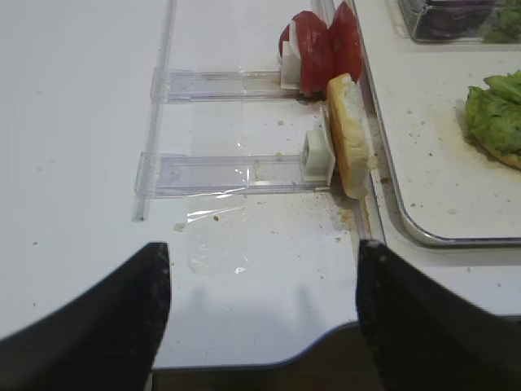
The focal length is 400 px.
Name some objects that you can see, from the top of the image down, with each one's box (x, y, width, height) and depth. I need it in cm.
- clear plastic container: [397, 0, 124, 43], 41.1 cm
- red tomato slice: [329, 2, 33, 79], 34.0 cm
- red tomato slice: [293, 11, 42, 86], 33.5 cm
- white plastic block: [281, 20, 20, 70], 34.5 cm
- red tomato slice: [278, 24, 12, 33], 37.3 cm
- green lettuce: [466, 71, 55, 85], 32.4 cm
- bread slice: [327, 73, 42, 126], 25.6 cm
- white plastic block: [302, 109, 33, 77], 29.6 cm

